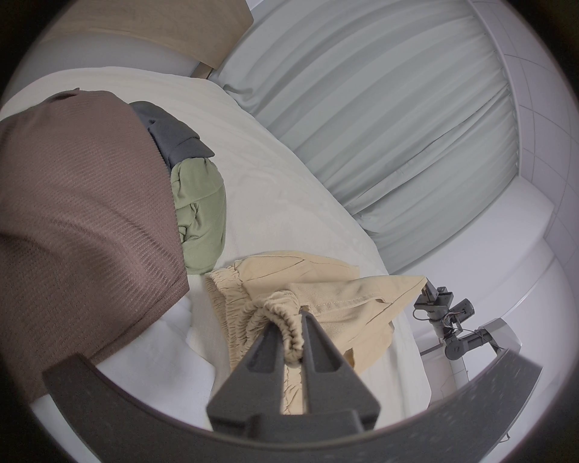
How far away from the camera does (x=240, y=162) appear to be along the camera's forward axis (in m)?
0.326

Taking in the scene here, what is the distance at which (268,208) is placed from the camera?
307 mm

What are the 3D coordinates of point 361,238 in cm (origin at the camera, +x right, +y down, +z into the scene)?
(49.4, 4.5, 100.9)

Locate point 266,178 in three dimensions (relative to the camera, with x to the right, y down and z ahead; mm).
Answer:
(-59, -136, 381)

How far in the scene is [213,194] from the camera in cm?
16.4

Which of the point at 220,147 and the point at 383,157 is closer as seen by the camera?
the point at 220,147

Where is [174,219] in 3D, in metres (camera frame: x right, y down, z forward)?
(-0.095, -0.011, 0.112)

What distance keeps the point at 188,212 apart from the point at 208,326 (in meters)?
0.106

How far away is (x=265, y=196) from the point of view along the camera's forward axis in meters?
0.323

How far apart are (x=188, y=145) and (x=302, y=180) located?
0.565 metres

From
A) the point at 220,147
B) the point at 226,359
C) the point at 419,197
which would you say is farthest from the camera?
the point at 419,197

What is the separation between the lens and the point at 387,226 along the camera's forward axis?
54.17 inches

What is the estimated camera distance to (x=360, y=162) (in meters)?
1.049

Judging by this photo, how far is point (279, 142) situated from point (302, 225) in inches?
29.56

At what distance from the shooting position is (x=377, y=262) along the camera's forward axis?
38.78 inches

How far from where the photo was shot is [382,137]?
0.891 metres

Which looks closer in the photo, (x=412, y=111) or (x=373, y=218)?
(x=412, y=111)

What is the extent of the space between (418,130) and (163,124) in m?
1.445

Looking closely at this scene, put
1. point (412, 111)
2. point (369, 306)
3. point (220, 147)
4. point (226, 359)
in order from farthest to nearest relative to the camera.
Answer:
point (412, 111)
point (220, 147)
point (369, 306)
point (226, 359)

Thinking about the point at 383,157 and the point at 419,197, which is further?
the point at 419,197

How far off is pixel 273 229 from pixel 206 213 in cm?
14.3

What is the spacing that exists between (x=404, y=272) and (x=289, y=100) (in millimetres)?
2232

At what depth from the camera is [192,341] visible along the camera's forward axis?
9.9cm
